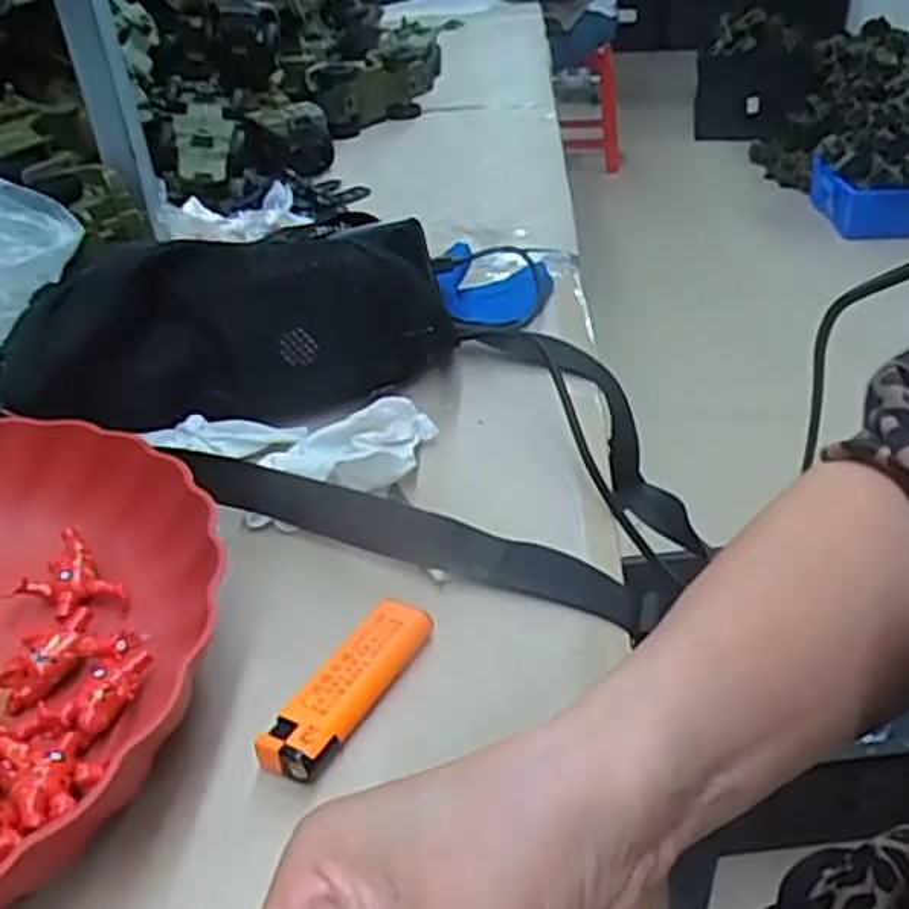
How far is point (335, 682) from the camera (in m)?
0.310
